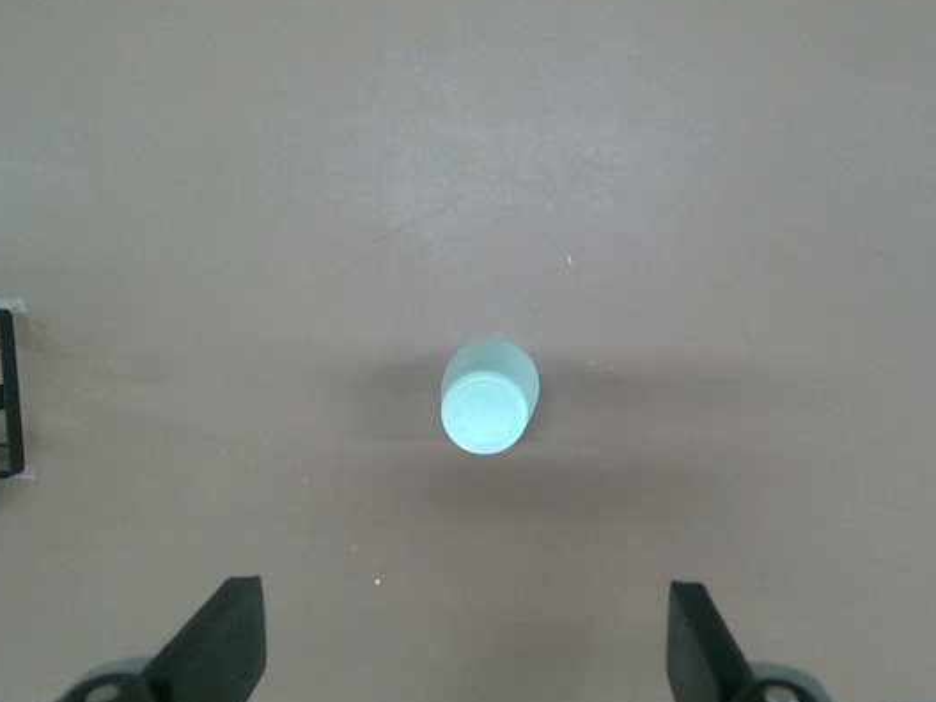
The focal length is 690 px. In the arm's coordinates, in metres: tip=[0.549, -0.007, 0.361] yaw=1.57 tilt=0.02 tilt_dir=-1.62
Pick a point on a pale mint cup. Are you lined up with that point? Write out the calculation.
Pale mint cup: pixel (488, 401)
Spot straight below the gripper: (504, 391)
Offset right in the image ≈ -0.010 m
Offset up in the image ≈ -0.007 m
Image right, in the arm's axes = (cos(yaw), sin(yaw)) = (cos(1.57), sin(1.57)) = (0.001, 1.000)
Image up, in the arm's axes = (-sin(yaw), cos(yaw)) = (-1.000, 0.001)
Move = offset right * image right + offset up * image up = -0.010 * (0.001, 1.000) + (-0.007) * (-1.000, 0.001) = (0.007, -0.010) m
New position = tip + move = (0.549, -0.007) + (0.007, -0.010) = (0.556, -0.017) m
Distance to move = sqrt(0.007^2 + (-0.010)^2) = 0.012 m
Lined up (within 0.02 m)? 0.012 < 0.02, so yes
